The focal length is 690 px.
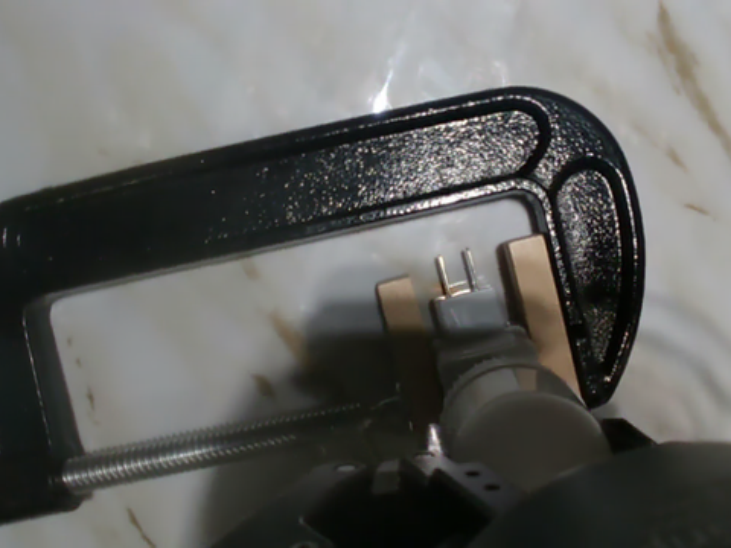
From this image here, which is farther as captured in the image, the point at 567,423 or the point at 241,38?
the point at 241,38

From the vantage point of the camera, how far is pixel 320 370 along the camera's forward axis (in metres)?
0.31

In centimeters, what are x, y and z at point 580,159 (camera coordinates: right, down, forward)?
(9.1, -4.9, 28.8)

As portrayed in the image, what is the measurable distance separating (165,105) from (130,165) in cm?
3.0

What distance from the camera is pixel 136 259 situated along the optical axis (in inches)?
11.77

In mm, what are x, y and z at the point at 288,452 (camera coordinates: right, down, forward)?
(-34, 81, 312)

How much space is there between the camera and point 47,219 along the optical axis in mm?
298

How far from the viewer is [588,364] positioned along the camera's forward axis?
288 millimetres

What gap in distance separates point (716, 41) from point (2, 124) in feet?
1.02

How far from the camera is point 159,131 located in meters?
0.30

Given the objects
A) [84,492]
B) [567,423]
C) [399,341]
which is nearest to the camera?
[567,423]

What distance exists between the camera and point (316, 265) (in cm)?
30.7

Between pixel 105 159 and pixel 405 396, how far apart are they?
6.49 inches

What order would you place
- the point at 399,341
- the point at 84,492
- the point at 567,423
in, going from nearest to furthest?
the point at 567,423 → the point at 399,341 → the point at 84,492

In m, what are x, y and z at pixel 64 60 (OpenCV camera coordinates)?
(-0.128, -0.091, 0.304)

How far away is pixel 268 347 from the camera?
1.018ft

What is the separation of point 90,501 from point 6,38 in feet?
0.67

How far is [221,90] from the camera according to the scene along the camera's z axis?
30.3 cm

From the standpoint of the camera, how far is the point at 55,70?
11.98 inches

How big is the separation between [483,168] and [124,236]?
0.509 ft

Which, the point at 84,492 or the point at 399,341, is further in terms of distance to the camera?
the point at 84,492

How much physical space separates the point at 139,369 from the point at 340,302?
0.09 meters
